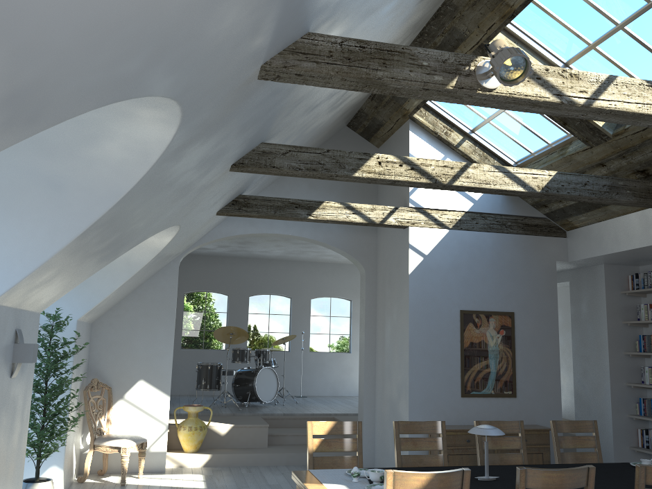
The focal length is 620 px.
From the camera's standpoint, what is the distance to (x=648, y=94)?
3863mm

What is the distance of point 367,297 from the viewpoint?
28.5ft

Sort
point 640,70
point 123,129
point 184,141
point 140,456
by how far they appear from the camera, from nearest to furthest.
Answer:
point 123,129 < point 184,141 < point 640,70 < point 140,456

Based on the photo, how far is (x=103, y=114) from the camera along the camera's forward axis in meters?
3.08

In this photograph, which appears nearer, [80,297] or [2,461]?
[2,461]

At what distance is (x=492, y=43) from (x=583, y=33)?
256 cm

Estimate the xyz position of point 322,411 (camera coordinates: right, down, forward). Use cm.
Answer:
(-5, 280, 1035)

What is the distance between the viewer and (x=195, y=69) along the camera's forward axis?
2.65m

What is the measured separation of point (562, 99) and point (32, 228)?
3239mm

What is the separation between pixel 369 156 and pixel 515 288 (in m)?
3.36

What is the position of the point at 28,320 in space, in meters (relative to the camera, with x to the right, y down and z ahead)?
(-2.17, 0.55, 4.48)

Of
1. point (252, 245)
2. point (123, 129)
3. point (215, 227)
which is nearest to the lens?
point (123, 129)

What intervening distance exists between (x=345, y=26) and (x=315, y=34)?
557mm

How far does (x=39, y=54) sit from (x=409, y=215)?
20.4ft

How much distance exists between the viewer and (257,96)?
12.5 feet

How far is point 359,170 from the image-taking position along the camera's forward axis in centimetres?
546

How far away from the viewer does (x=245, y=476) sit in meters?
7.61

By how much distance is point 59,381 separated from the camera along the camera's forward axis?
5.79 metres

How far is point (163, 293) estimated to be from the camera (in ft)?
26.4

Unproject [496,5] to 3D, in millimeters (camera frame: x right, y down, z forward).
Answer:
(1491, -2095, 5360)

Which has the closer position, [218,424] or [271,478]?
[271,478]

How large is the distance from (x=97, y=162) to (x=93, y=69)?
1534 mm

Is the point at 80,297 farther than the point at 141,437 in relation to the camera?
No
